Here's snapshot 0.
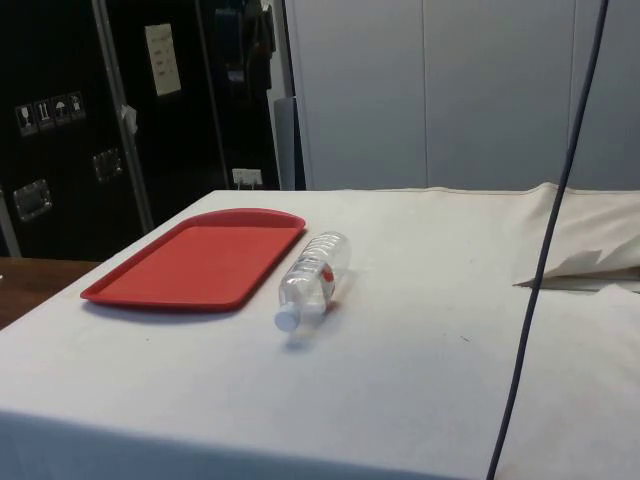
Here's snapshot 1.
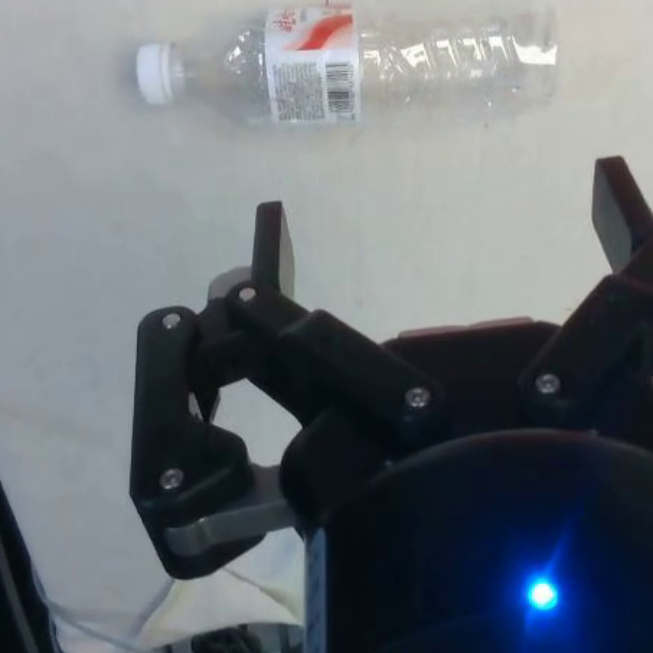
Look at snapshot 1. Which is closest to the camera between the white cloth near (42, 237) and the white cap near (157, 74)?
white cap

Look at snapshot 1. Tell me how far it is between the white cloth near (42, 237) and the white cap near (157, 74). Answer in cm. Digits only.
17.1

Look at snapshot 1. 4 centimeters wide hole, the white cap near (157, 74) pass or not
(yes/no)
yes

